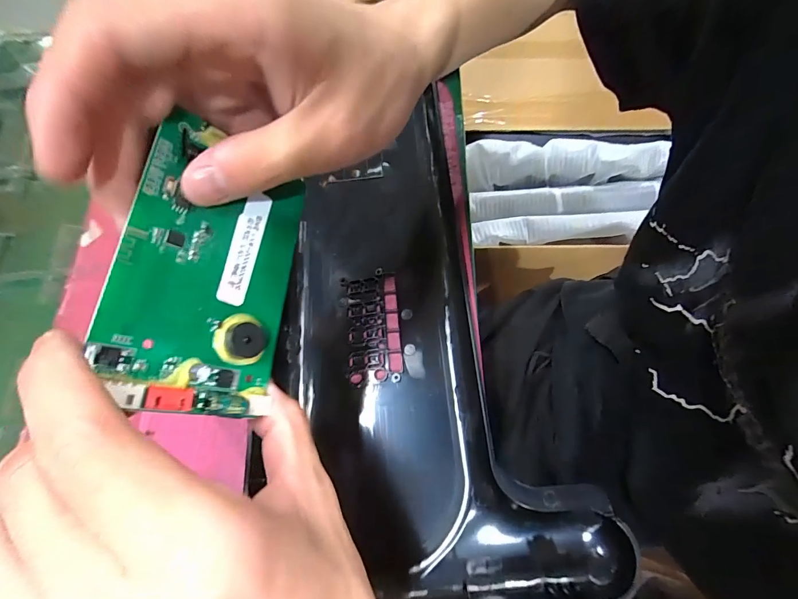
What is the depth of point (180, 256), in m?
0.135
